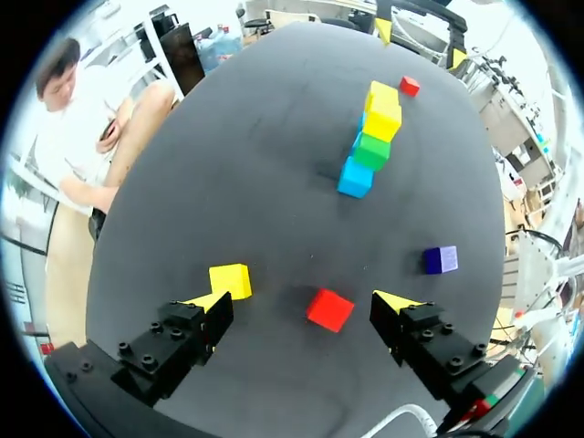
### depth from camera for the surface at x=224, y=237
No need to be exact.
8 inches

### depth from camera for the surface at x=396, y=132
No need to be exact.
10 inches

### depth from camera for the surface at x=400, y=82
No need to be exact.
12 inches

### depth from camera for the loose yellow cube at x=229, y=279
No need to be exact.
6 inches

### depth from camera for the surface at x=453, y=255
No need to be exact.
7 inches

